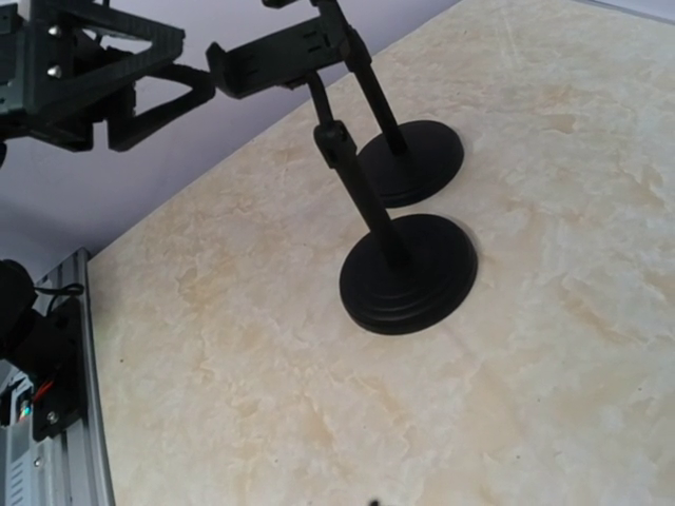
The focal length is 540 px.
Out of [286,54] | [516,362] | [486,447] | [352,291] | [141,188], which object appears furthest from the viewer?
[141,188]

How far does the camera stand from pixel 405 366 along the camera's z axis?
1.227 feet

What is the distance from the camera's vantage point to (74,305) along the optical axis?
2.040 feet

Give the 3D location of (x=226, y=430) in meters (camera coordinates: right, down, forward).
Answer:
(-0.083, 0.139, 0.405)

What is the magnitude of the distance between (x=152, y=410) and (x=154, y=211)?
12.80 inches

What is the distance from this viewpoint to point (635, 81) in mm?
458

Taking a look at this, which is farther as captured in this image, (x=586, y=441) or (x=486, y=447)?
(x=486, y=447)

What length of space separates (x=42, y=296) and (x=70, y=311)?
0.355 ft

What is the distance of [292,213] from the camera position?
55.7 centimetres

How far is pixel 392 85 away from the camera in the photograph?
643 mm

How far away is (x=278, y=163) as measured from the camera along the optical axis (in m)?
0.64

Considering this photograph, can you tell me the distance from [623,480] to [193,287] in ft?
1.41

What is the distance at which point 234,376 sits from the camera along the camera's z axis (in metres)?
0.44

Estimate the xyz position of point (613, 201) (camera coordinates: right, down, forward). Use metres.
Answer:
(0.215, -0.039, 0.383)

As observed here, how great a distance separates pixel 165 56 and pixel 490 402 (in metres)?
0.28

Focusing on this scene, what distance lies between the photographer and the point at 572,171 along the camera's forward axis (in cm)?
42.2

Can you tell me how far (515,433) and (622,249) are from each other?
0.15 meters

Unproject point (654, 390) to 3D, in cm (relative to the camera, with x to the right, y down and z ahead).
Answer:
(18.9, 8.1, 28.2)

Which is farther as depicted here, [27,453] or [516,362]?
[27,453]

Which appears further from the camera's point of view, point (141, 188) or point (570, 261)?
point (141, 188)

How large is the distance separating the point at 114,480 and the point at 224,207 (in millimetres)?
329

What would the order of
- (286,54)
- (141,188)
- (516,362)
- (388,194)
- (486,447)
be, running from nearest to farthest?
(286,54)
(486,447)
(516,362)
(388,194)
(141,188)

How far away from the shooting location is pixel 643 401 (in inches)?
11.06
